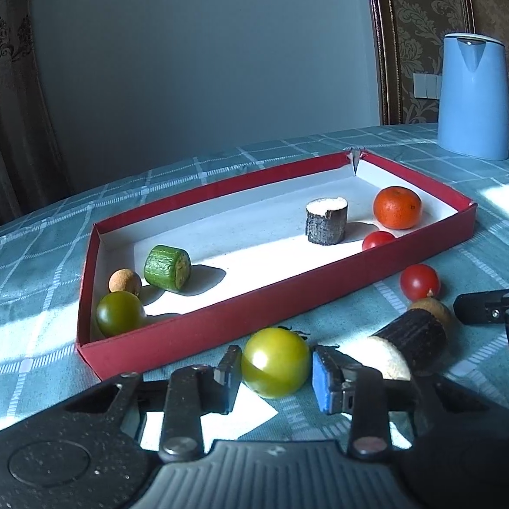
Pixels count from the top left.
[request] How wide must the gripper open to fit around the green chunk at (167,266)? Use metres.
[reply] Roughly 0.035 m
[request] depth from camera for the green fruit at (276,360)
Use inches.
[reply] Roughly 5.4 in
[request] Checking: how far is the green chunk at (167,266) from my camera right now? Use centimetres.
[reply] Roughly 21.7 cm
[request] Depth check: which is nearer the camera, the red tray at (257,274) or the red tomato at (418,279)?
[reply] The red tomato
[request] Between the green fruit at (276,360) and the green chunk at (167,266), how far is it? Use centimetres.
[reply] Roughly 11.8 cm
